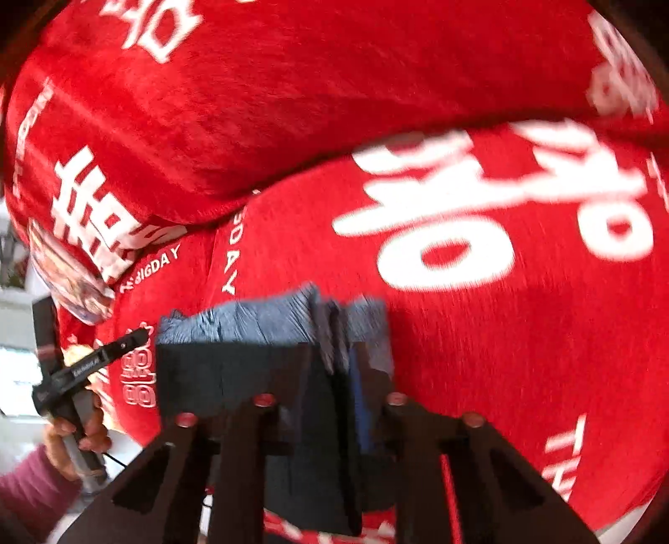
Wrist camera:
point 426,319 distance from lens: 198 mm.
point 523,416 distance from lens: 135 mm.
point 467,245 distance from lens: 201 mm.
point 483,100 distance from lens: 173 mm.
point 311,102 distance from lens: 192 mm.
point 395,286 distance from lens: 221 mm.
